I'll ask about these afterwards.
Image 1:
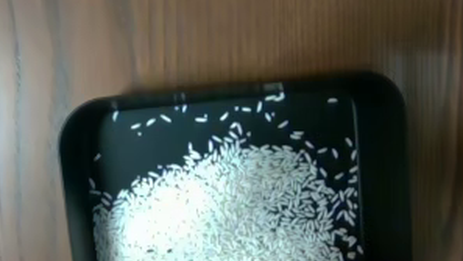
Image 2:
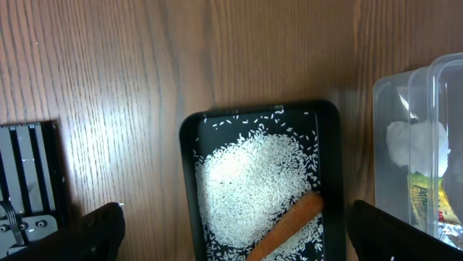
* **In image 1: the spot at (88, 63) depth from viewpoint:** 28.6 cm
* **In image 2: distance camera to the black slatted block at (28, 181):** 26.3 cm
